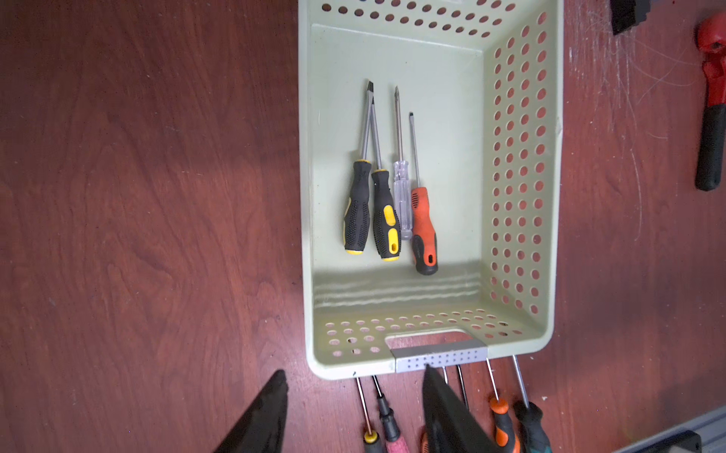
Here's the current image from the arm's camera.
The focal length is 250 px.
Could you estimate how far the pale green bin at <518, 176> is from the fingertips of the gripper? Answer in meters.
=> About 0.243m straight-line.
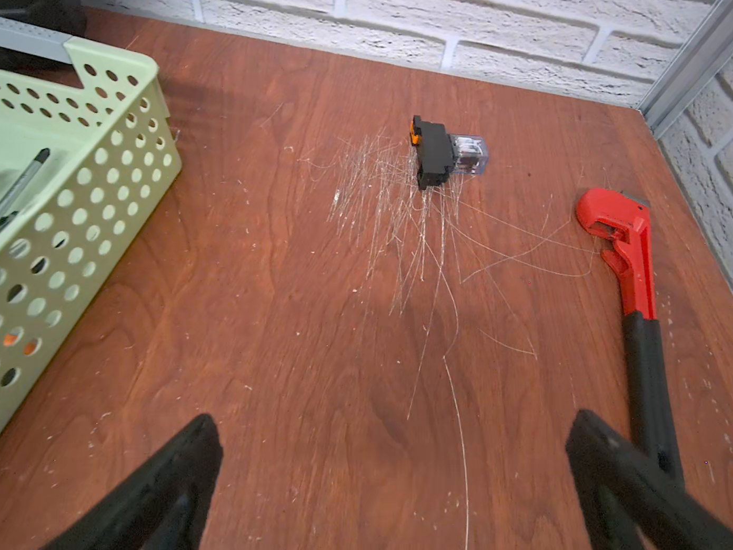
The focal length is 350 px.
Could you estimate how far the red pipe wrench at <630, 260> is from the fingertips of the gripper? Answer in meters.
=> About 0.266m straight-line.
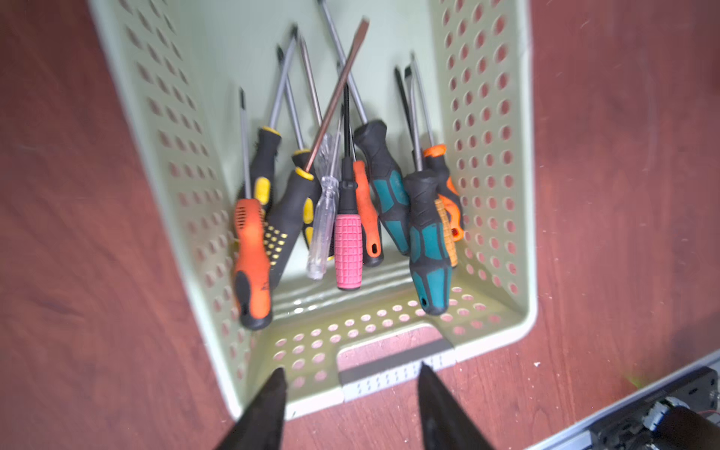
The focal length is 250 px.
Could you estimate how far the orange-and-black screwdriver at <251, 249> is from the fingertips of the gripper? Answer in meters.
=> About 0.113m straight-line.
